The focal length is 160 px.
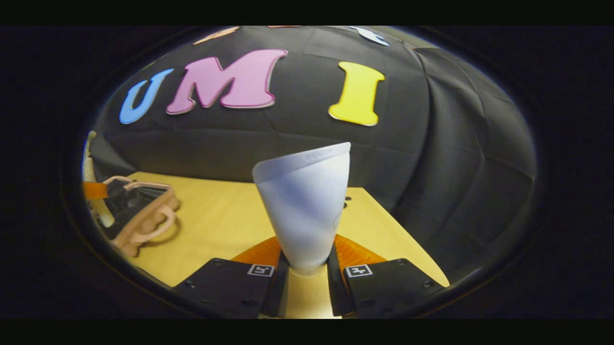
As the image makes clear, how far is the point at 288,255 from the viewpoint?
8.6cm

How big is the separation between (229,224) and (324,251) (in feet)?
0.86

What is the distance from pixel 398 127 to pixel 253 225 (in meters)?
0.57

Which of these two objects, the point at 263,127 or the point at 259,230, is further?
the point at 263,127

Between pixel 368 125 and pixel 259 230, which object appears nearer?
pixel 259 230

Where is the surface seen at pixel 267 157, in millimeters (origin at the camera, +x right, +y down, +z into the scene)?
(-120, -65, 438)

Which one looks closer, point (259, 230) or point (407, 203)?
point (259, 230)

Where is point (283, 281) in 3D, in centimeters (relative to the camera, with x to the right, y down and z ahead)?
(-1.4, 6.8, 6.5)

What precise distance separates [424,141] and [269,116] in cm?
61.8

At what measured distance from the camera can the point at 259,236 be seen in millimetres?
257

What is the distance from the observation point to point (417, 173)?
0.54 m

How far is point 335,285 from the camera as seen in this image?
6.2cm

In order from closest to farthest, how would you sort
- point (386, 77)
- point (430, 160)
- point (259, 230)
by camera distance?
point (259, 230), point (386, 77), point (430, 160)

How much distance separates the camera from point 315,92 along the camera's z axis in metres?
0.36

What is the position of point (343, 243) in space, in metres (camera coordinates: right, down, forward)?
(0.031, 0.065, 0.115)

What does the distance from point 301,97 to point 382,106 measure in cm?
26.3

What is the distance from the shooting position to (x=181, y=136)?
1.128 ft

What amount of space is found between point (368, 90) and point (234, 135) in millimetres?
434

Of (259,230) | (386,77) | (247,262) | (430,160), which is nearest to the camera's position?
(247,262)

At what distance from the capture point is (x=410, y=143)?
1.602ft

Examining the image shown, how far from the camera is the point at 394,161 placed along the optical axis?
0.51 meters

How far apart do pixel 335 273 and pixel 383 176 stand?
55.0cm

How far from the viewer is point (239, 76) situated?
295 millimetres
